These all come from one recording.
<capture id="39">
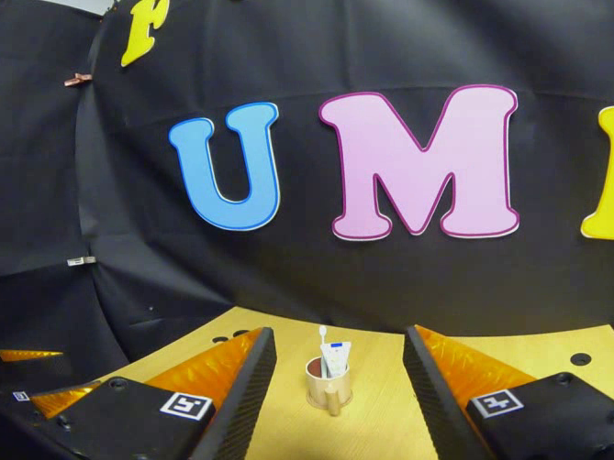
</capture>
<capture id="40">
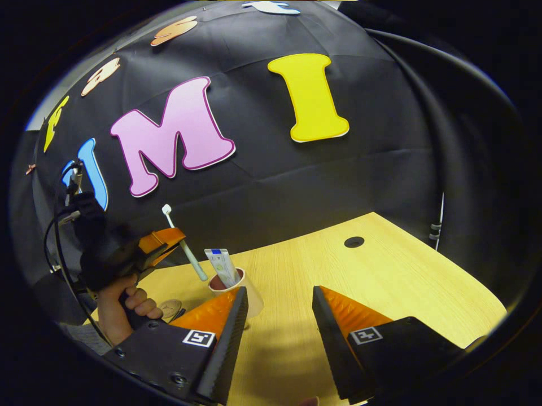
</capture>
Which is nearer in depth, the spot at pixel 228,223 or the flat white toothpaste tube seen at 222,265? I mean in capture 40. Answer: flat white toothpaste tube seen at 222,265
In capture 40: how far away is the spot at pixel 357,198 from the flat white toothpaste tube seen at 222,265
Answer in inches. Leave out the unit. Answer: 17.4
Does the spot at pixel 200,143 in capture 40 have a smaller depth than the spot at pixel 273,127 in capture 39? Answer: Yep
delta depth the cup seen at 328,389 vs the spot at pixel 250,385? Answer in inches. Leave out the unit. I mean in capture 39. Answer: 14.0
